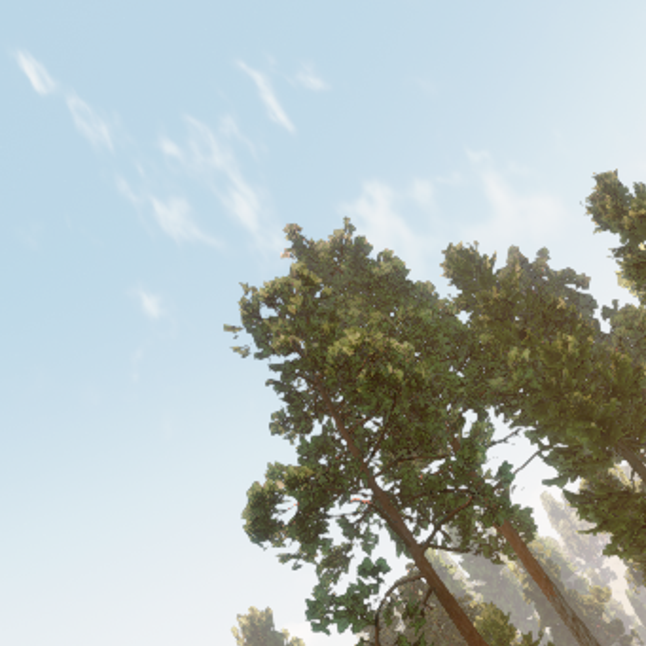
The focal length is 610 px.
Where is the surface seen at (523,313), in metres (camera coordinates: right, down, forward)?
(21.42, -0.79, 61.56)

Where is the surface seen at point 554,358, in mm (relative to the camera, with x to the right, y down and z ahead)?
(21597, 3519, 53399)

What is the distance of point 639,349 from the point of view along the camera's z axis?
5958cm

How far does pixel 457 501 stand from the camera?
42320 mm

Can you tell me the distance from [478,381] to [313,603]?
29914 mm

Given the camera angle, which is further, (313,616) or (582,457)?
(582,457)

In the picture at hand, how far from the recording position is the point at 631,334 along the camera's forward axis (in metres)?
58.4

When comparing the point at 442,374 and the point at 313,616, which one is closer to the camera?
the point at 313,616

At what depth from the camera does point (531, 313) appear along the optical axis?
61061 millimetres

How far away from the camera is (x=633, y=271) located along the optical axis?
50556mm

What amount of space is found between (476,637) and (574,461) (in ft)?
82.8

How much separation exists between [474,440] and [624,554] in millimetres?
22305

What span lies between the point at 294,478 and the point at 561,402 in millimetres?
27273

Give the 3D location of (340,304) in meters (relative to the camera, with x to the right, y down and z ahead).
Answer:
(2.21, -1.66, 63.53)

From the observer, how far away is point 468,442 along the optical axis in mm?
41297

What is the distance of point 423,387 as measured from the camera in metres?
45.3

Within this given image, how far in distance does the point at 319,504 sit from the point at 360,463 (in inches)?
219

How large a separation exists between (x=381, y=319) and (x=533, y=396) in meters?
15.7

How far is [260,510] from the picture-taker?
117 ft

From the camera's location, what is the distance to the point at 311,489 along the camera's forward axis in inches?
1509
